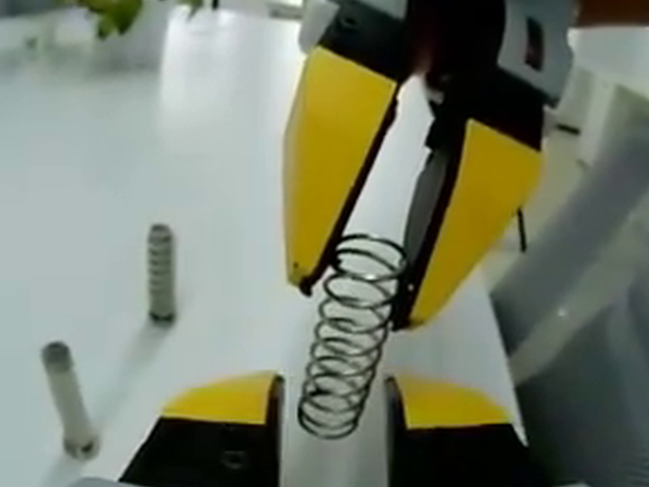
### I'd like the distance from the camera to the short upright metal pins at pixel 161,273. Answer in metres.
0.234 m

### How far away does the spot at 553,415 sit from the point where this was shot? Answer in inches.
10.4 in

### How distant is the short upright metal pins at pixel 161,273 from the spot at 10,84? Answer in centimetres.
55.1 cm

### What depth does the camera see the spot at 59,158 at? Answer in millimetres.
395 mm

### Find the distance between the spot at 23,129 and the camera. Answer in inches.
17.2 in

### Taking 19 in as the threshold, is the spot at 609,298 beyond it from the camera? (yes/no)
No

